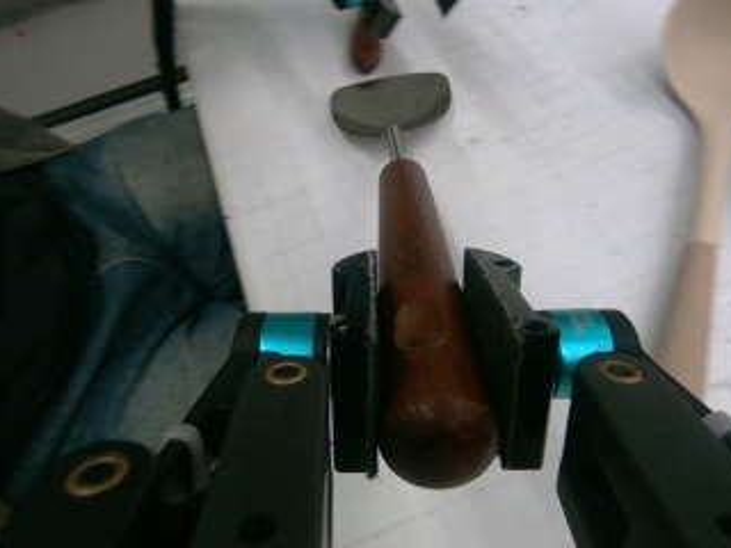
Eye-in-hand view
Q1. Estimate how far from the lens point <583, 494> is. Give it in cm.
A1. 6.9

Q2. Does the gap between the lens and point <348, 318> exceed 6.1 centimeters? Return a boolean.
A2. true

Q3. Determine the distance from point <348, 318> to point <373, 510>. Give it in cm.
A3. 16.2

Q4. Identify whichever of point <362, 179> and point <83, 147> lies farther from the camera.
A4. point <83, 147>

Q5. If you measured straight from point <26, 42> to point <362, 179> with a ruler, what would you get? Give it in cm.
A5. 199.1

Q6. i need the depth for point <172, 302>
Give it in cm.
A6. 40.3

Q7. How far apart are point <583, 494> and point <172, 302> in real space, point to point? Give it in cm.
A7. 38.3

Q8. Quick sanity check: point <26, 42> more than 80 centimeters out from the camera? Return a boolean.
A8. true

